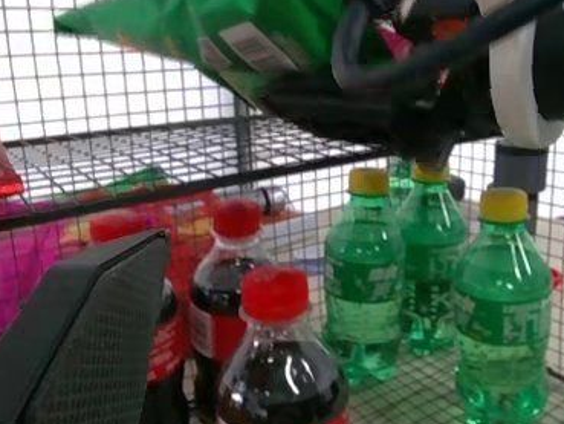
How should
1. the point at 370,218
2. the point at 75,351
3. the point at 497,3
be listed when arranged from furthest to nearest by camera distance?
the point at 370,218 → the point at 497,3 → the point at 75,351

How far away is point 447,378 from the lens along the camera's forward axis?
1.489 ft

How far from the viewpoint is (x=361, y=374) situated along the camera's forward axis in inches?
18.07

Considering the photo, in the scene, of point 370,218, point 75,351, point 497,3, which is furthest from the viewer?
point 370,218

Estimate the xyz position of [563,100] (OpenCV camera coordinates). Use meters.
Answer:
(0.083, -0.033, 0.173)

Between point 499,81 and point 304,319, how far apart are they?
0.15m

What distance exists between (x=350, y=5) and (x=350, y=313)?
0.33 m

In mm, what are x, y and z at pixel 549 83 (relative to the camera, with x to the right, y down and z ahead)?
(78, -38, 171)

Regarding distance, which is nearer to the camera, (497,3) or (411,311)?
(497,3)

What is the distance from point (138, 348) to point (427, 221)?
0.39 meters

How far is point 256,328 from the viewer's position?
0.919 feet

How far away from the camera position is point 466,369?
39.2cm

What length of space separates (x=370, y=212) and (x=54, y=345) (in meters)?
0.38

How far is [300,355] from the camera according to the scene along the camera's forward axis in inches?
10.92

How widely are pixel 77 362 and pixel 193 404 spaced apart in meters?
0.37

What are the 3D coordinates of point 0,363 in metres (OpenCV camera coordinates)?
(-0.029, 0.016, 0.065)

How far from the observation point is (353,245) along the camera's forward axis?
43.0 centimetres

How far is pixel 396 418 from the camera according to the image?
414 mm

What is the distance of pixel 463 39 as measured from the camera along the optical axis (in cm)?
12.6

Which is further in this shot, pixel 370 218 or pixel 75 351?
pixel 370 218

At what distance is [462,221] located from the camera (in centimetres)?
46.8
